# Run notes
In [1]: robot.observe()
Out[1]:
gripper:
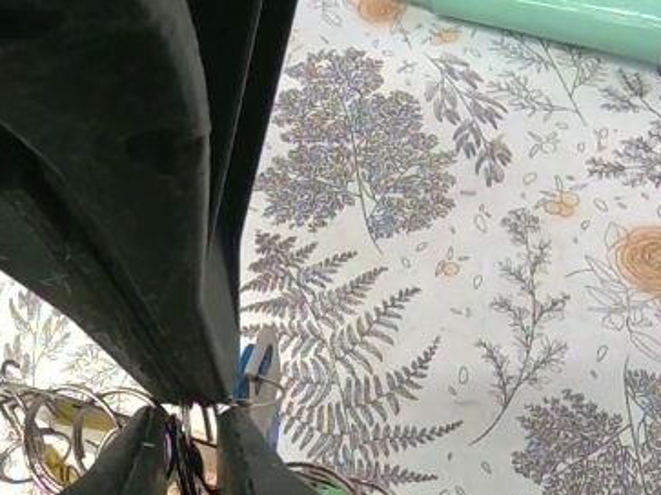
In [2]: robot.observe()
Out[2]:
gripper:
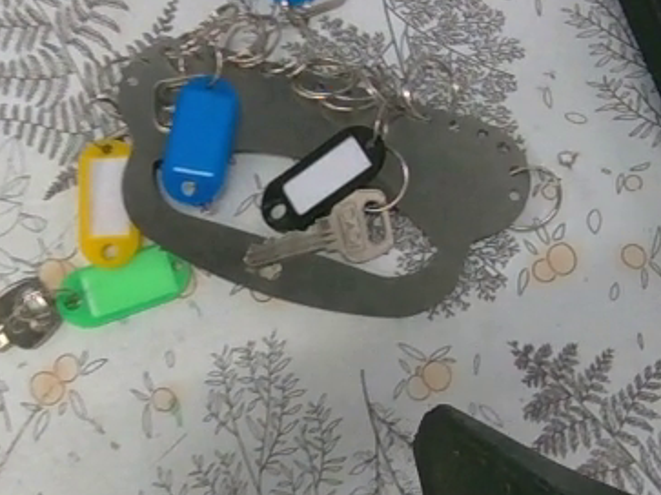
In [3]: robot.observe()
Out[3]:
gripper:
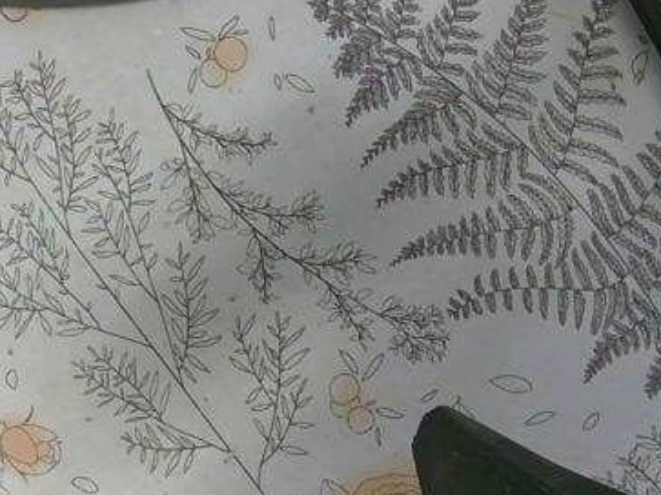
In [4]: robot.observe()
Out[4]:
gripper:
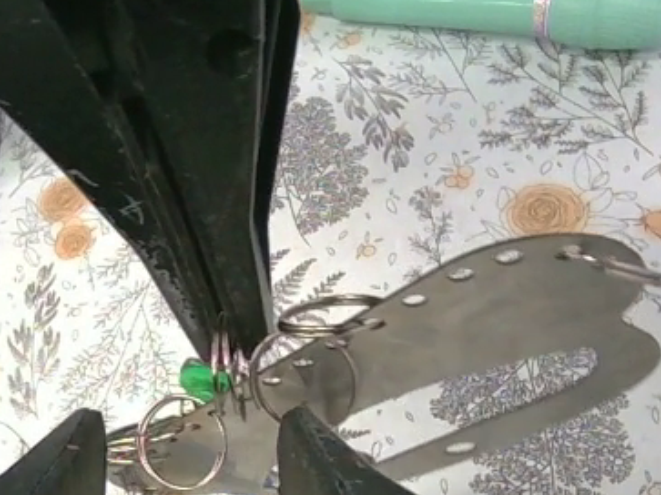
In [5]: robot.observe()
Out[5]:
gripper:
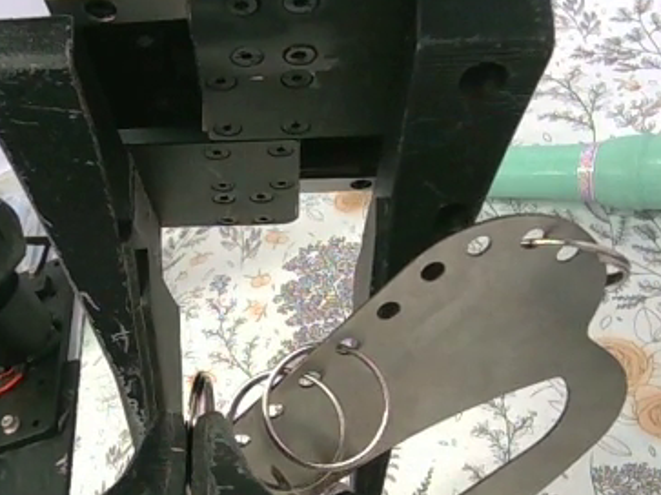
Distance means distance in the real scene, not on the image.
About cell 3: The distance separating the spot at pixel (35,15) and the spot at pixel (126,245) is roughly 7.4 centimetres.
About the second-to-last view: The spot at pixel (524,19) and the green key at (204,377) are 38.6 centimetres apart.
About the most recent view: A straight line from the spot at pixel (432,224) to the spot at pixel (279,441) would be 5.4 centimetres long.
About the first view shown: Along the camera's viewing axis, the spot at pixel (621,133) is 44.4 centimetres out.
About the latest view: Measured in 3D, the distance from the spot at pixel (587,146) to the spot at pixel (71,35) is 43.4 centimetres.
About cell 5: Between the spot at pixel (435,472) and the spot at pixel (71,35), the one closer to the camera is the spot at pixel (71,35).
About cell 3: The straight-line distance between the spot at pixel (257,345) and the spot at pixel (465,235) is 6.9 centimetres.
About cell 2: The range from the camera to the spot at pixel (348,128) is 28.3 centimetres.
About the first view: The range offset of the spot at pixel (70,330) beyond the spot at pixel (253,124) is 24.6 centimetres.
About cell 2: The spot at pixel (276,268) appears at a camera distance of 28.1 centimetres.
